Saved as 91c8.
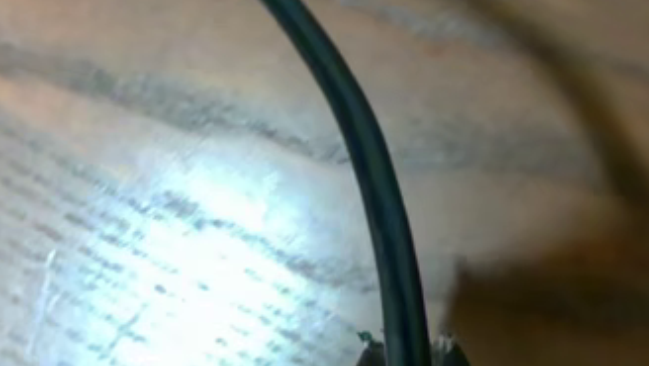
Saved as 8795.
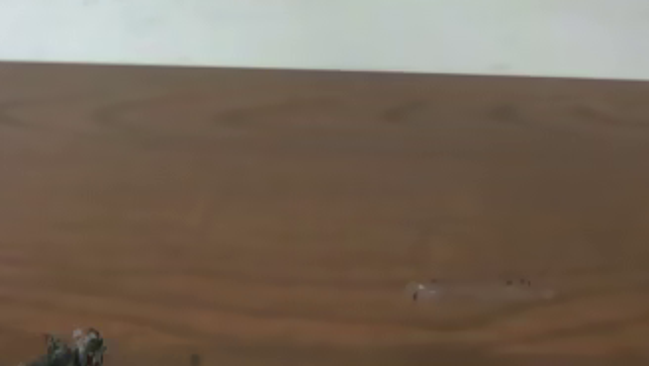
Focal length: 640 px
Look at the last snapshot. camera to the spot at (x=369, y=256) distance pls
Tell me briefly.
I'd say 0.380 m.
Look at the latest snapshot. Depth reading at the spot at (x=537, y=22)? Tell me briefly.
0.570 m, roughly.
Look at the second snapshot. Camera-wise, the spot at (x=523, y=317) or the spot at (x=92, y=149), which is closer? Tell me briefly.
the spot at (x=523, y=317)
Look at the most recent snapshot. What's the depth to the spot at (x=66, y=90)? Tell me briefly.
Somewhere near 0.583 m.
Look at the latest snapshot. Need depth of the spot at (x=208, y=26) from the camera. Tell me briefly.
Approximately 0.607 m.
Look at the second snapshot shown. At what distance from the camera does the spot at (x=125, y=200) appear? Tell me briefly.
0.437 m from the camera.
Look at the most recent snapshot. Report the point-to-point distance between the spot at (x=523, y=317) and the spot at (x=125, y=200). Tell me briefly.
Looks like 0.263 m.
